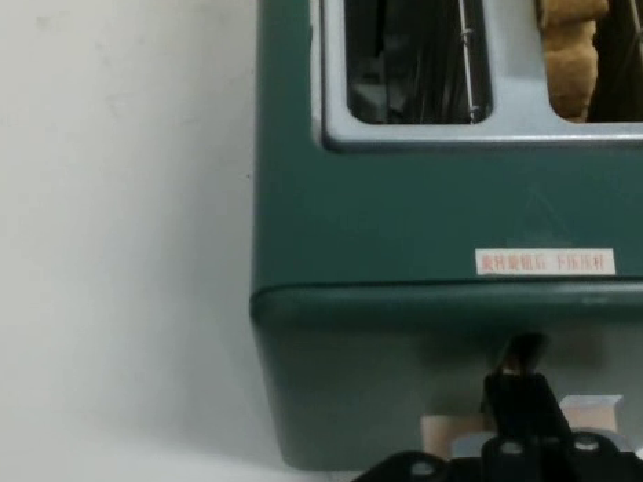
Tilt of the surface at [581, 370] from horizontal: 89 degrees
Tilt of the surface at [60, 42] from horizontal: 0 degrees
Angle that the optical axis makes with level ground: 61 degrees
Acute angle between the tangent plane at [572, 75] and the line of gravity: 19 degrees
